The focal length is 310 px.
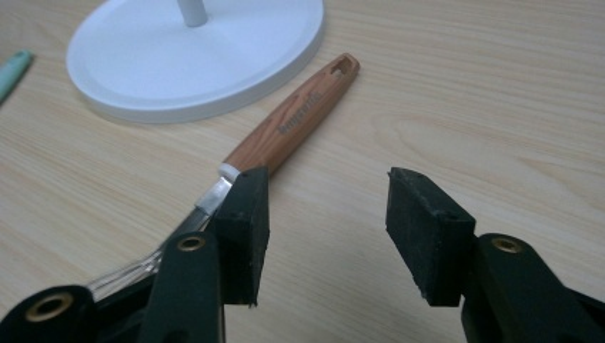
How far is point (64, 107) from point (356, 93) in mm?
210

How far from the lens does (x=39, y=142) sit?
0.21 metres

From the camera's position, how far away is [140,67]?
0.23 m

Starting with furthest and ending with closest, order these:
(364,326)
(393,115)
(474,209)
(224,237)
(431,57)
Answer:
(431,57), (393,115), (474,209), (364,326), (224,237)

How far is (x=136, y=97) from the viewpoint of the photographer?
0.682ft

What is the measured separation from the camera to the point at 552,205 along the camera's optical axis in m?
0.15

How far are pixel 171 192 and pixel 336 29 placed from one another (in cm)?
17.7

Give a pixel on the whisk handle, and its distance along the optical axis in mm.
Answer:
(293, 122), 171 mm

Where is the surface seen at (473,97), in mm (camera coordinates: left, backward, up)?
(-108, -194, 46)

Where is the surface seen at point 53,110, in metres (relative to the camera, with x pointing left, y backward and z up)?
(0.182, -0.225, 0.044)

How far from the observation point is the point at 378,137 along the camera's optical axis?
18.3 centimetres

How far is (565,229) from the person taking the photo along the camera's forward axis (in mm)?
143

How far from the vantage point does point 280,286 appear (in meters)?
0.14

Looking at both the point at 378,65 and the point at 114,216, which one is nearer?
the point at 114,216

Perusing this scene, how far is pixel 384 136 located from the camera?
0.601 ft

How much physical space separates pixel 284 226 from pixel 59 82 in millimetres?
225

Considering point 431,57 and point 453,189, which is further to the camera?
point 431,57

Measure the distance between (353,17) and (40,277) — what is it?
10.60 inches
